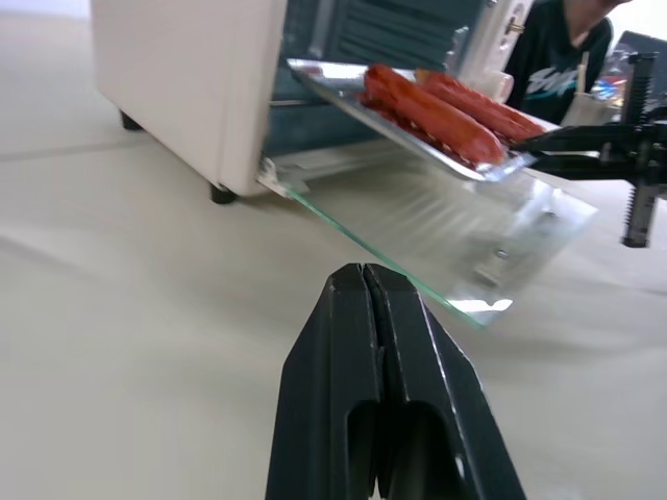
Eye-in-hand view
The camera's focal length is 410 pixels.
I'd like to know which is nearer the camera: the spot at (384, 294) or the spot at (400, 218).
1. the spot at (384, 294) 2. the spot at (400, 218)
1. the spot at (384, 294)
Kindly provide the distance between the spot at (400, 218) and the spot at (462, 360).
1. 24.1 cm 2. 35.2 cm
1. 24.1 cm
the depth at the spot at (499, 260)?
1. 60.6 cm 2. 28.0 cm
2. 28.0 cm
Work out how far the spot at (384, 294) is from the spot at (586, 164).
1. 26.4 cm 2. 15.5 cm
1. 26.4 cm
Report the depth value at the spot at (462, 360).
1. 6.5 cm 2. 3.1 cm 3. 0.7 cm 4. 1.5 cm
1. 6.5 cm
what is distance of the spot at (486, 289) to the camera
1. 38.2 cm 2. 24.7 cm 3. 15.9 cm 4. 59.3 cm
2. 24.7 cm
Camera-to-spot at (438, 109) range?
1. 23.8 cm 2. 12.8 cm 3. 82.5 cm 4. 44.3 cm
1. 23.8 cm
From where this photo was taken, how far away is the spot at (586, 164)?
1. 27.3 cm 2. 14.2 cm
1. 27.3 cm
